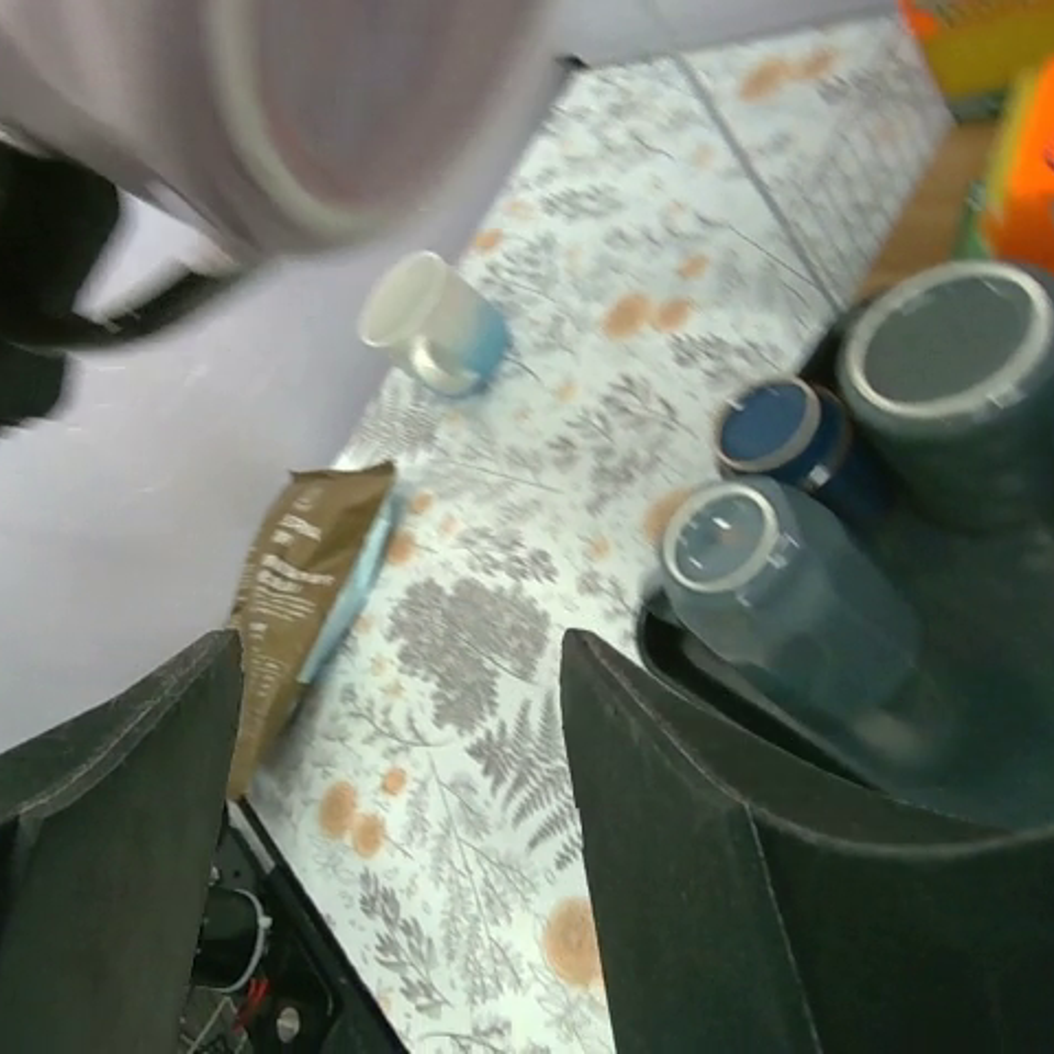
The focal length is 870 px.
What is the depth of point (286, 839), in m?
0.63
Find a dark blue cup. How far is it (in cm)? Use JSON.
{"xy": [785, 429], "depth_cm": 38.5}
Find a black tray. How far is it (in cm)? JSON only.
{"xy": [993, 736], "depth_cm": 34.6}
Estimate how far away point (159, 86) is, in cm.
9.7
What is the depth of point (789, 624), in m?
0.34
